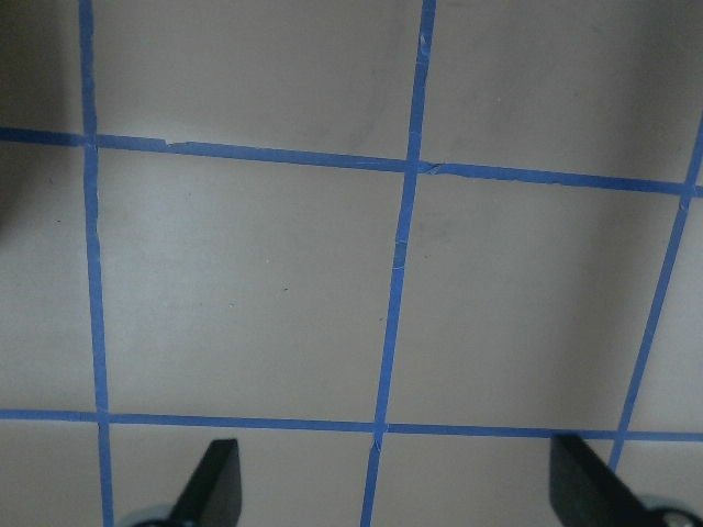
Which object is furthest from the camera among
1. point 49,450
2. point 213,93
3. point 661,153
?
point 49,450

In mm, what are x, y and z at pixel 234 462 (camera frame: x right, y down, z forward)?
(-33, 54, 139)

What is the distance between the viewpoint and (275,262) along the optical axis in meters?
0.424

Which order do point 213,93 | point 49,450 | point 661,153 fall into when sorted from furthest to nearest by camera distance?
1. point 49,450
2. point 661,153
3. point 213,93

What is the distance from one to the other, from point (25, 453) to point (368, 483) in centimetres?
31.4

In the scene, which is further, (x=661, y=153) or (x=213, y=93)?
(x=661, y=153)

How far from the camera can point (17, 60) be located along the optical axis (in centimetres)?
36.7

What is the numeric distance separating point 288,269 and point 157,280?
4.23 inches

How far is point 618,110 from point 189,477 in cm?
49.2

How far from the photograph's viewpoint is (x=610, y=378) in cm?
47.9

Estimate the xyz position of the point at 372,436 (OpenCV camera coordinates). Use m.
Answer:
(0.018, 0.162, 0.478)

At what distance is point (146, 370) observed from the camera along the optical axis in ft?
1.452

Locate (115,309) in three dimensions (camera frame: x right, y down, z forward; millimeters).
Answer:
(-198, 38, 425)

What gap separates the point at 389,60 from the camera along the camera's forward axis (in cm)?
38.6

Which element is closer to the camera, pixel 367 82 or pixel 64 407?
pixel 367 82

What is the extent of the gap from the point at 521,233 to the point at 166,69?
1.012ft

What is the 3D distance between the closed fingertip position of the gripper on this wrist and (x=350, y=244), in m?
0.274

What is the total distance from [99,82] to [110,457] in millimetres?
324

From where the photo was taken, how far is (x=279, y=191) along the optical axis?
1.337 ft

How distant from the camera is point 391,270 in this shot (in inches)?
17.05

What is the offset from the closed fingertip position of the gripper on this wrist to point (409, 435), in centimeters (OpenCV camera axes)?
(4.0, 10.4, 32.0)

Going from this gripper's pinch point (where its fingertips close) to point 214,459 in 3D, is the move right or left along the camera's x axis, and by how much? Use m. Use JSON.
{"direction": "left", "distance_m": 0.048}

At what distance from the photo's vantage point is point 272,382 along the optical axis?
0.454 metres

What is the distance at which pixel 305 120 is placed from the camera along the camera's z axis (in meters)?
0.393

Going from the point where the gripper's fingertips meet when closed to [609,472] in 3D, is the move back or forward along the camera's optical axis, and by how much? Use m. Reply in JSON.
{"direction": "back", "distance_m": 0.040}

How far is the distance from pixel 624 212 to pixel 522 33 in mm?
172

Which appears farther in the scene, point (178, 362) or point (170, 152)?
point (178, 362)
